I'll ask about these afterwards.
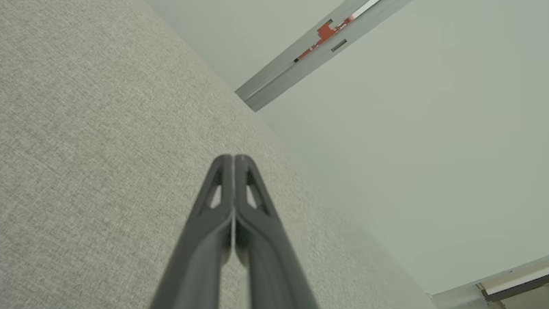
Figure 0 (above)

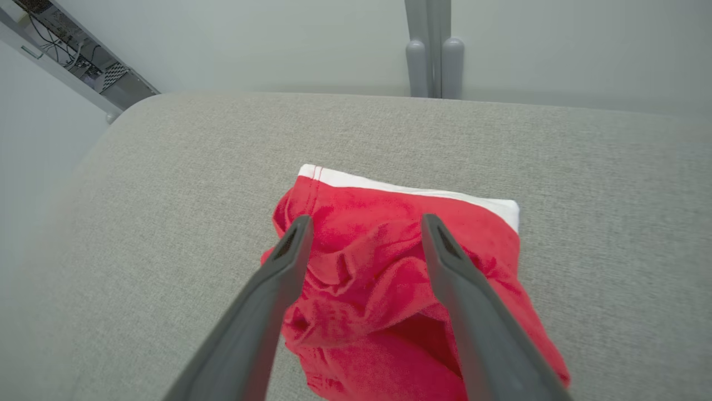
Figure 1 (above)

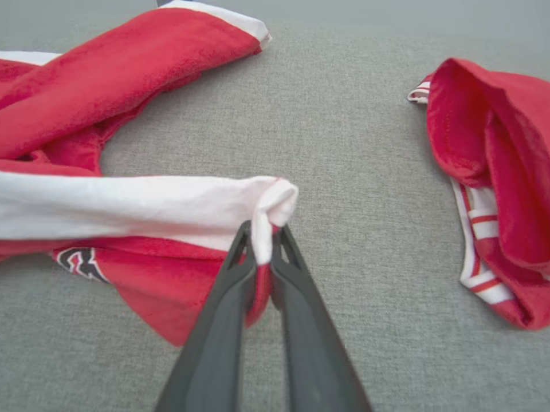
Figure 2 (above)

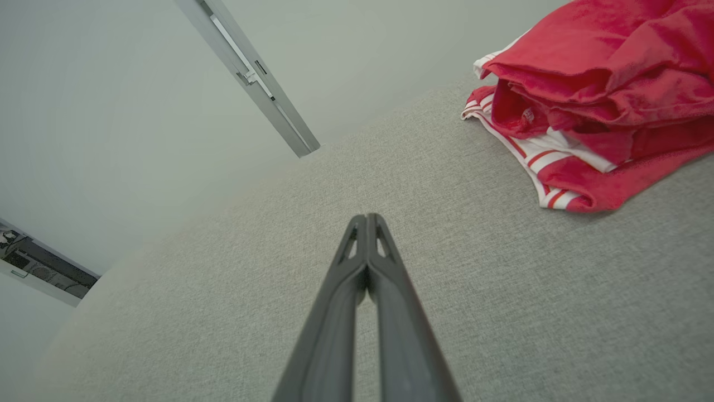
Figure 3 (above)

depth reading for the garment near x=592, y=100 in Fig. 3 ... 0.143 meters
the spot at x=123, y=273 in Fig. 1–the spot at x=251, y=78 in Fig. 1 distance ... 0.653 meters
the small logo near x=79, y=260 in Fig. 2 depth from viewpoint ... 0.131 meters
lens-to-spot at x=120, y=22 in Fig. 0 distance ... 0.298 meters
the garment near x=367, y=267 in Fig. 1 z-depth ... 0.138 meters
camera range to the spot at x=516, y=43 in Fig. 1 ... 0.468 meters
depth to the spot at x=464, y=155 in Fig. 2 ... 0.187 meters
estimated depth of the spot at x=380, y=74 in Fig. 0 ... 0.767 meters
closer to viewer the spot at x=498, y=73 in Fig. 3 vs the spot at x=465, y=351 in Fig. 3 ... the spot at x=465, y=351 in Fig. 3
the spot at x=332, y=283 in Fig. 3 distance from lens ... 0.074 meters
